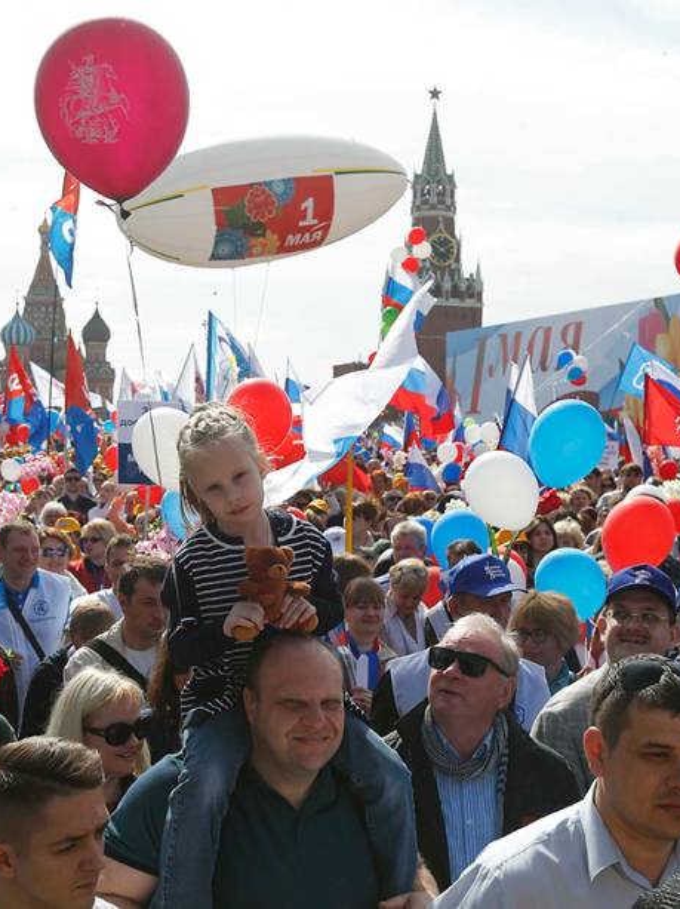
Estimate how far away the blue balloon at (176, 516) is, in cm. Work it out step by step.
Edges: (162, 495), (191, 533)
True span ≈ 32.4 cm
Span in the image = √((191 - 162)² + (533 - 495)²) = 48 px
Focal length ≈ 1460 px
Distance from the camera = focal length · true span / span in the image = 1460 · 32.4 / 48 = 985.5 cm
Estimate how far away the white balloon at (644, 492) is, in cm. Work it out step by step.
Edges: (628, 491), (668, 496)
True span ≈ 28.4 cm
Span in the image = √((668 - 628)² + (496 - 491)²) = 40 px
Distance from the camera = focal length · true span / span in the image = 1460 · 28.4 / 40 = 1036.6 cm
